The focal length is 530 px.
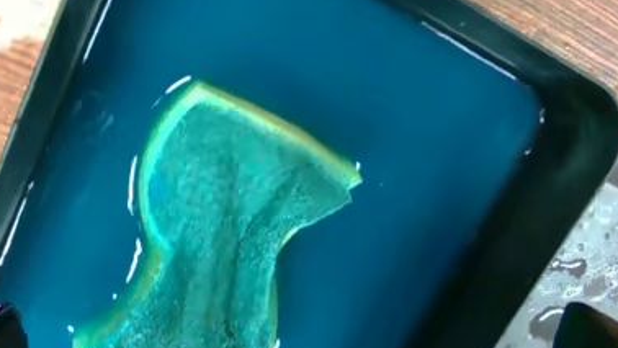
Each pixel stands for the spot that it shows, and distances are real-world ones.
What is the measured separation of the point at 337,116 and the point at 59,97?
3.84 inches

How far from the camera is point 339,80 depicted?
194mm

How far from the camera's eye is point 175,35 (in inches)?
6.90

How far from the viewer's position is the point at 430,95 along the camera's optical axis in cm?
20.4

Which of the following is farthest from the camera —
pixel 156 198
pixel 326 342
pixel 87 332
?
pixel 326 342

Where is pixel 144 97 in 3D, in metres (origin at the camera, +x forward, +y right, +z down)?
(0.181, -0.057, -0.027)

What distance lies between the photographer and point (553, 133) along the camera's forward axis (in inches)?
8.31

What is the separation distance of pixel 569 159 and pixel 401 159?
0.063 meters

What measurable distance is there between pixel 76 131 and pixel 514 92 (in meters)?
0.165

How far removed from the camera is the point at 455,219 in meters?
0.227

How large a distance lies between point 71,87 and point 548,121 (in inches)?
7.03

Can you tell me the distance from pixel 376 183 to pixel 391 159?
1.1cm

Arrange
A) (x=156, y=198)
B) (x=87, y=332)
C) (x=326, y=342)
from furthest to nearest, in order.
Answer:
(x=326, y=342), (x=87, y=332), (x=156, y=198)

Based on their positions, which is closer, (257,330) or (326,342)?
(257,330)

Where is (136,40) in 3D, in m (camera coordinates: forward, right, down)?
(0.173, -0.058, -0.045)

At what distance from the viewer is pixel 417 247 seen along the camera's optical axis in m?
0.228

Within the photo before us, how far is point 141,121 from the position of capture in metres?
0.183

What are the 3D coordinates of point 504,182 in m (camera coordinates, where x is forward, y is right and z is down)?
(0.224, 0.081, 0.003)

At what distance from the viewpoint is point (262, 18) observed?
0.590ft

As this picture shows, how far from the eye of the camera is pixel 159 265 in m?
0.179

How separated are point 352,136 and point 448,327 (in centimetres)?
9.4

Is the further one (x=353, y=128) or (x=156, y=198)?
(x=353, y=128)
